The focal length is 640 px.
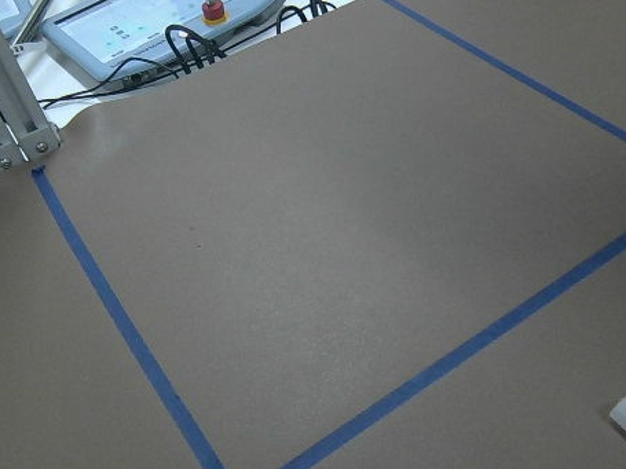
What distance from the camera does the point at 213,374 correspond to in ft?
1.303

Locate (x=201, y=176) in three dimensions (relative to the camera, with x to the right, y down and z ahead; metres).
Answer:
(-0.092, -0.047, 0.528)

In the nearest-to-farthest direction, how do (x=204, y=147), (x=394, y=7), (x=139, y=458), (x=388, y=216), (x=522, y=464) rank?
(x=522, y=464)
(x=139, y=458)
(x=388, y=216)
(x=204, y=147)
(x=394, y=7)

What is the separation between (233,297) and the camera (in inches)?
17.24

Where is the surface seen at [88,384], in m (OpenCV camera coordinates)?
(-0.143, 0.095, 0.402)

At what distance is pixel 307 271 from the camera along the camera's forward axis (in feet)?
1.469

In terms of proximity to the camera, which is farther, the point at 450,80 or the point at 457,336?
the point at 450,80

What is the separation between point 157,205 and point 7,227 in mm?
121

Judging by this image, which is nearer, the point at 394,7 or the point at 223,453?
the point at 223,453

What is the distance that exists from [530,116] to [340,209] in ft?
0.607

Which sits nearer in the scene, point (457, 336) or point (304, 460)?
point (304, 460)

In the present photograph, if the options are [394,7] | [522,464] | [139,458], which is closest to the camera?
[522,464]

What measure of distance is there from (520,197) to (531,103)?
0.114 metres

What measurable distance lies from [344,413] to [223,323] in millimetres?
105

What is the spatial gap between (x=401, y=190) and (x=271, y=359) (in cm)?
17.3

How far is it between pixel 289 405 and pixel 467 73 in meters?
0.358

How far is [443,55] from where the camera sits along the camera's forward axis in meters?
0.610

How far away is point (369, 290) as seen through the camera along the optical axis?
430 millimetres

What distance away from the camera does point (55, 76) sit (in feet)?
2.816

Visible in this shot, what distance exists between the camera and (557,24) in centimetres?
62.4

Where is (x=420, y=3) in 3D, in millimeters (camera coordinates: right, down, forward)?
(112, -241, 678)

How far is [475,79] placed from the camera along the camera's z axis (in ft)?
1.901

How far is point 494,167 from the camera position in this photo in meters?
0.499
